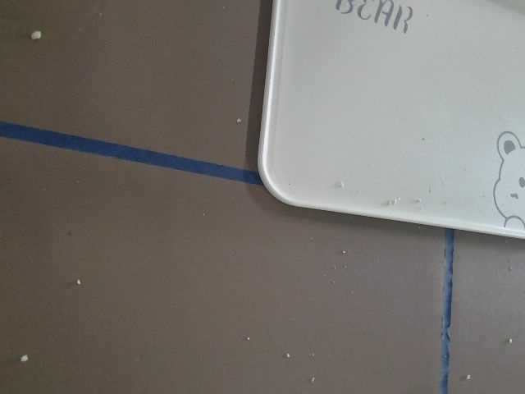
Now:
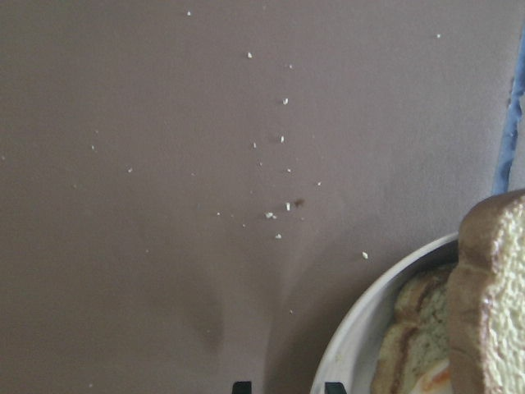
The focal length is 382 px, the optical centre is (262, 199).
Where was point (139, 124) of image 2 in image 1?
out of view
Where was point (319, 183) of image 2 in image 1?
out of view
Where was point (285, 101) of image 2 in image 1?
[313, 380]
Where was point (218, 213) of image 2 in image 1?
out of view
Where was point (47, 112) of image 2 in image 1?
out of view
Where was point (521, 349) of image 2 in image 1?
out of view
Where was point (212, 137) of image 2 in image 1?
out of view
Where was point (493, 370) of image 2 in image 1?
out of view
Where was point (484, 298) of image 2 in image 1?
out of view
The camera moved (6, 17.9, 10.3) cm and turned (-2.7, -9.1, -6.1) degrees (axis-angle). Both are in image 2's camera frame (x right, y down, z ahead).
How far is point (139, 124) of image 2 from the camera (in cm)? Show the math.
Same point in image 1: out of view, so can't triangulate
Depth by eye: about 17.4 cm
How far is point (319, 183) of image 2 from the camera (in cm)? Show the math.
Same point in image 1: out of view, so can't triangulate
Depth by eye: about 19.0 cm
